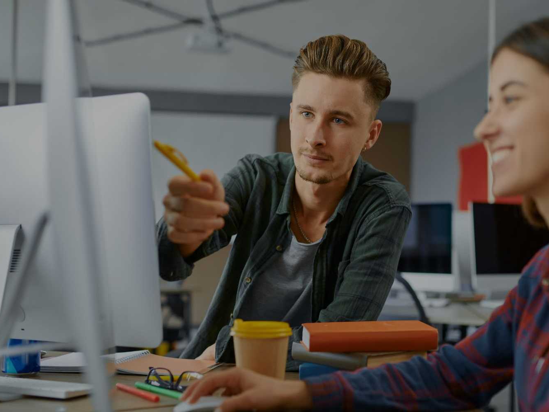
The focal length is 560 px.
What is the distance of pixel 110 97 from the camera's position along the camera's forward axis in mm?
846

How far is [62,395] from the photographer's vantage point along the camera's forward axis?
2.97 ft

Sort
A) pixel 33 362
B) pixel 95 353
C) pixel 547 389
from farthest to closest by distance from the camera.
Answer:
pixel 33 362, pixel 547 389, pixel 95 353

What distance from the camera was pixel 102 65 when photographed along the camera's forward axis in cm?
633

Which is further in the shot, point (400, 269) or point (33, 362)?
point (400, 269)

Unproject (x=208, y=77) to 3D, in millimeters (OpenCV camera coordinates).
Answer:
(-778, -1531, 6735)

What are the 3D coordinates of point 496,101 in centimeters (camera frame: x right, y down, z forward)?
(30, -14, 73)

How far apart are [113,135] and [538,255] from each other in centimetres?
67

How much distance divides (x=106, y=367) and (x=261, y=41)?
16.6ft

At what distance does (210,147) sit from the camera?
7.38m

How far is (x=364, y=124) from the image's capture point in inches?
56.5

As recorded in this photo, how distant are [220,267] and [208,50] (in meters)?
3.13

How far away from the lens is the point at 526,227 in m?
2.76

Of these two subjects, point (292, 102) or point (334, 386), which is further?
point (292, 102)

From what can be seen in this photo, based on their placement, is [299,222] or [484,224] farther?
[484,224]

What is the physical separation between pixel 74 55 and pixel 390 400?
2.00ft

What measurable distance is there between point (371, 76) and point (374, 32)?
3717 millimetres

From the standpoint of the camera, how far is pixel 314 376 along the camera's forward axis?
0.86 m

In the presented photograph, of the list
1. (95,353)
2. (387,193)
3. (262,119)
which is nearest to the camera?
(95,353)

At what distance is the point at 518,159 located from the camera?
0.69m

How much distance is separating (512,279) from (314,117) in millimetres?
1856

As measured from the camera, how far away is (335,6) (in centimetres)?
439

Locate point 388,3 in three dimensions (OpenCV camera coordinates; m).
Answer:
(0.87, -1.55, 4.23)
